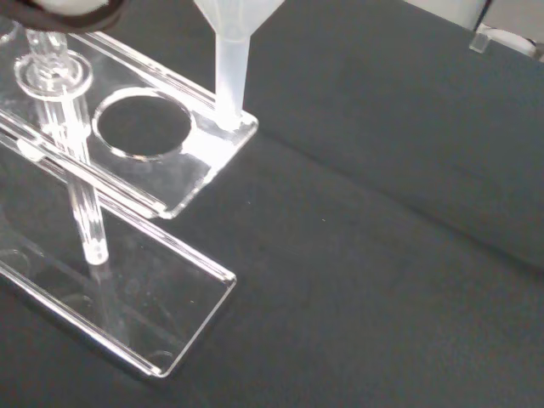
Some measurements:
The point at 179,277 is zero centimetres above the tabletop.
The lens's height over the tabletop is thirty-seven centimetres.
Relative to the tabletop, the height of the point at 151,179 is nineteen centimetres.
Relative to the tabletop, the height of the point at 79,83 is nineteen centimetres.
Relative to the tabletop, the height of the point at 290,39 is zero centimetres.
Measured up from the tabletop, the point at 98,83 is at nineteen centimetres.
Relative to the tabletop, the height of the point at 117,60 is nineteen centimetres.
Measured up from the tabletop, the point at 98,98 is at nineteen centimetres.
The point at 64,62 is nineteen centimetres above the tabletop.
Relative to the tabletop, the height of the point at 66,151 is eighteen centimetres.
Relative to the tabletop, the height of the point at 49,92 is nineteen centimetres.
